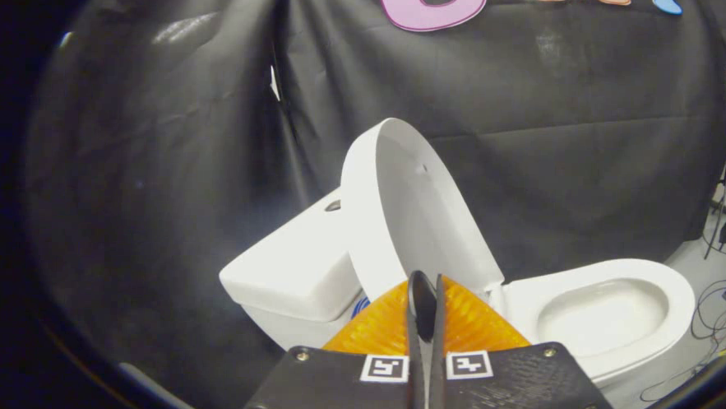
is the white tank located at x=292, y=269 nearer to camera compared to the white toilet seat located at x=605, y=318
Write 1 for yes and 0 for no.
1
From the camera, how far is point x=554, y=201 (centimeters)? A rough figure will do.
It's 60 centimeters away.
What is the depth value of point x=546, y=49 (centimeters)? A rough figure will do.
Roughly 45 centimeters.
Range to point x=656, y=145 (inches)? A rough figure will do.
Roughly 16 inches.
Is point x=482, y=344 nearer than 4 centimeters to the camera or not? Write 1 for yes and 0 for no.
0
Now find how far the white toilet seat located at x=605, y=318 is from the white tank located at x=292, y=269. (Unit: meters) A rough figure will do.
The distance is about 0.57 meters.
